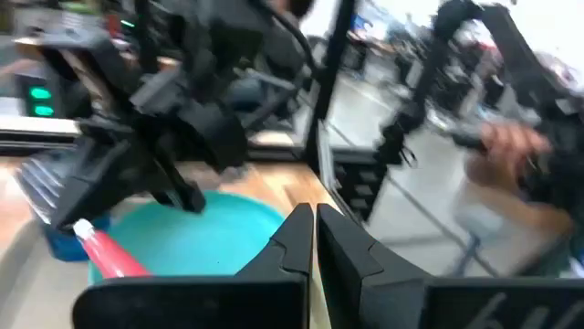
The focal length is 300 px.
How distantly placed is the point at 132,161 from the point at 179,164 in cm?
3.6

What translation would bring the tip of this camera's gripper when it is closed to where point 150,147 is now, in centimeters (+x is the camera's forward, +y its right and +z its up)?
(13.2, -12.8, 3.5)

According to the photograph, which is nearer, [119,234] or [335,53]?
[119,234]

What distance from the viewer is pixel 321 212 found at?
0.10 meters

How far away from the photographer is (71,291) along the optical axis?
12.81 inches

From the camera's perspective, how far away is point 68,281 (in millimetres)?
336

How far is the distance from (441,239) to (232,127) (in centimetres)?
230.4

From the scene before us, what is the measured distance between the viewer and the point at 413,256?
6.290 feet

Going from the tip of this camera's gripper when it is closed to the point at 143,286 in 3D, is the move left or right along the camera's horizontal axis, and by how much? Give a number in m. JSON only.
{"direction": "left", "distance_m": 0.028}

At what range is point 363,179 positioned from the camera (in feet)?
2.59

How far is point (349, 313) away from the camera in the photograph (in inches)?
2.66

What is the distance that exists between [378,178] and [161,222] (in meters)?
0.57

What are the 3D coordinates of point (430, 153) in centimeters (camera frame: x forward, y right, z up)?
(387.9, 179.5, 18.4)

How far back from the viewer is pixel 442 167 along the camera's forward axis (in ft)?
11.49

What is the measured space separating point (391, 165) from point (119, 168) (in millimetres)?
707

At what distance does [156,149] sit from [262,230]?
26.0 cm

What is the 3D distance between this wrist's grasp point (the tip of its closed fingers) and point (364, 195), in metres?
0.73

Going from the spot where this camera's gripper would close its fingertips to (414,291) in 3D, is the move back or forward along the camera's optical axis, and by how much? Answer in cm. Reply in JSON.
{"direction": "back", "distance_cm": 7.0}

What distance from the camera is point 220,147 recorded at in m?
0.24

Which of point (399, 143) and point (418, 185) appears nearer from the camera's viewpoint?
point (399, 143)

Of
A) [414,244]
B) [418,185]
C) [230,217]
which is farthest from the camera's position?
[418,185]

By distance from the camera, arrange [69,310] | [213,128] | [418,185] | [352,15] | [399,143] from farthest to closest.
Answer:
[418,185]
[399,143]
[352,15]
[69,310]
[213,128]

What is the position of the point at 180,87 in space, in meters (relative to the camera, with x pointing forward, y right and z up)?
(0.229, -0.089, 0.062)

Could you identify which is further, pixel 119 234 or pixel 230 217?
pixel 230 217

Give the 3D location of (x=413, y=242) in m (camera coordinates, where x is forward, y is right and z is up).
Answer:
(2.053, 0.836, -0.526)

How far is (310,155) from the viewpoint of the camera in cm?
70.7

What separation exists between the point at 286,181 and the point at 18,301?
439 mm
